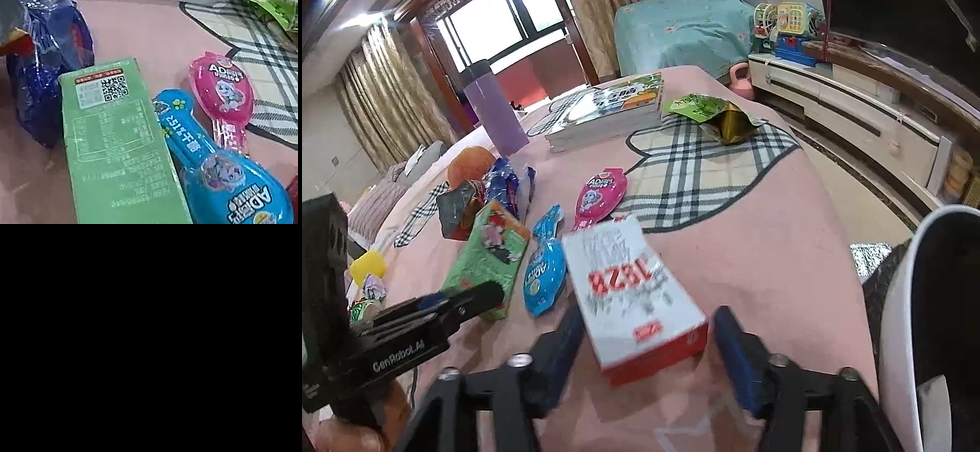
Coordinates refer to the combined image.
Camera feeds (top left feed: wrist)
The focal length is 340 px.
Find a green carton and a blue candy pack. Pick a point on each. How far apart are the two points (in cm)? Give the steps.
Green carton: at (126, 172), depth ≈ 10.8 cm
Blue candy pack: at (224, 185), depth ≈ 14.7 cm
Difference in the image plane ≈ 4.3 cm
Depth difference = 14.7 - 10.8 = 3.9 cm
Distance = √(difference in the image plane² + depth difference²) = √(4.3² + 3.9²) = 5.8 cm
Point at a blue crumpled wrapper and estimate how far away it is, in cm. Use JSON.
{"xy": [46, 39], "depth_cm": 14.3}
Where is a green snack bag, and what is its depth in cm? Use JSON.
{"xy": [288, 15], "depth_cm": 28.0}
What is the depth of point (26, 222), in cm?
13.5
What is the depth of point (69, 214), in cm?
14.2
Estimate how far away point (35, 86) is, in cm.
13.9
